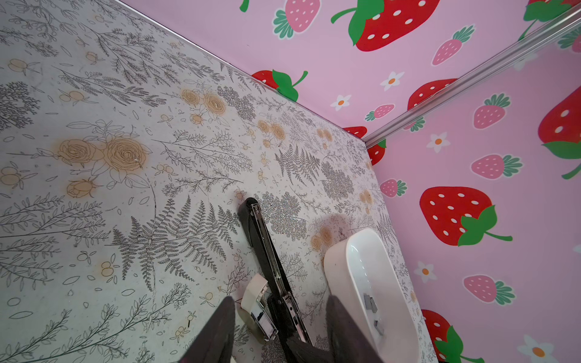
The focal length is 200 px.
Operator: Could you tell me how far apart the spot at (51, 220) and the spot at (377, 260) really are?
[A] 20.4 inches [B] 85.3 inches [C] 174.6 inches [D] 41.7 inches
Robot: A
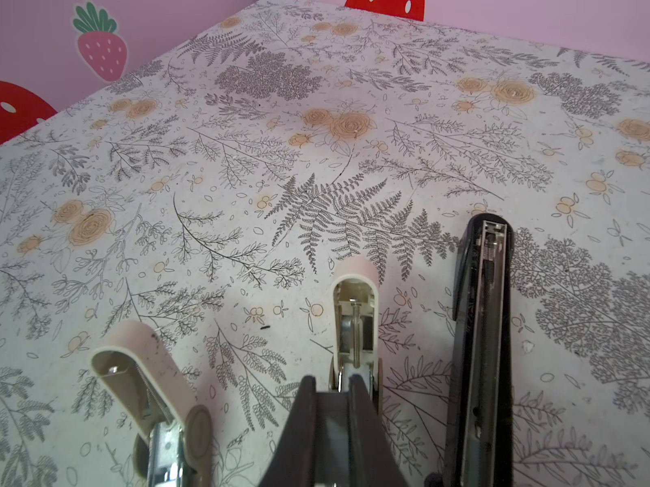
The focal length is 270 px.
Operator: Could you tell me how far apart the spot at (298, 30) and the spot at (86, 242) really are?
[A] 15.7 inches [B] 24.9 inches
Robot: A
